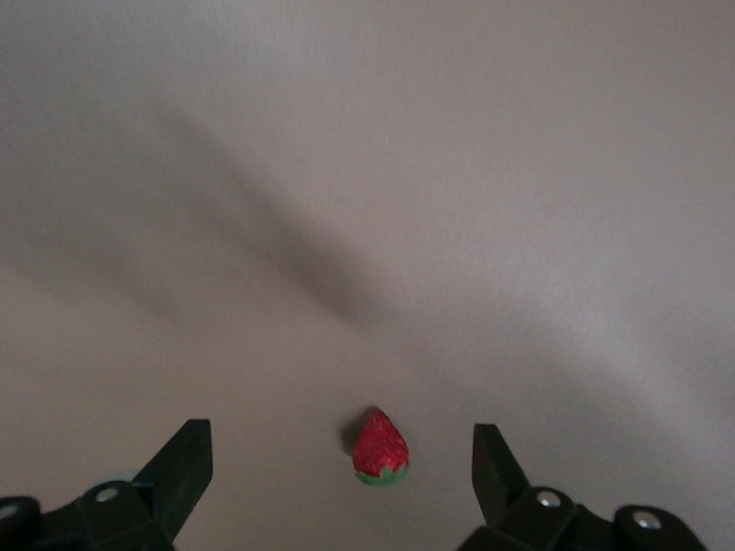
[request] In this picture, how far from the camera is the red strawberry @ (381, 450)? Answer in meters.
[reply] 0.231 meters or so.
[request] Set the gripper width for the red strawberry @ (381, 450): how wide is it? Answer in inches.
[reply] I'd say 1.1 inches.
